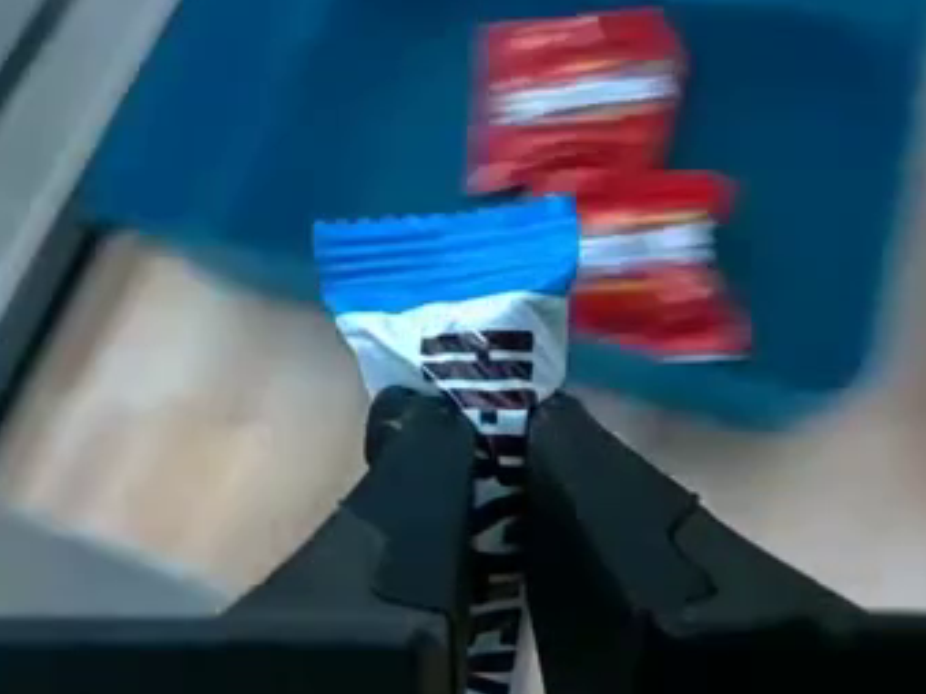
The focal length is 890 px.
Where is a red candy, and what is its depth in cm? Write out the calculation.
Location: (585, 72)
Edge pixels: (477, 109), (678, 91)
Apparent span = √((678 - 477)² + (109 - 91)²) = 202 px
Physical span ≈ 7.5 cm
Distance from the camera = focal length × physical span / apparent span = 890 × 7.5 / 202 = 33.0 cm
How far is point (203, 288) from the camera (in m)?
0.356
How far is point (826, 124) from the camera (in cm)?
31.9
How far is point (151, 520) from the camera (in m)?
0.317
